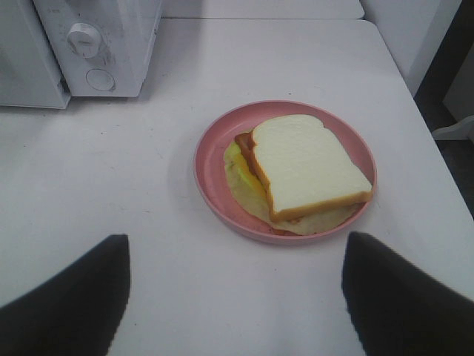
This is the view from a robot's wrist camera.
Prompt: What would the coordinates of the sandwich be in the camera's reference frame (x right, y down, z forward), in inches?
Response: (2.3, 0.5, 15.3)

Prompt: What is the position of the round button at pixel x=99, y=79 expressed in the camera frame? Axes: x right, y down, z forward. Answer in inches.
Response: (-7.2, -4.4, 19.5)

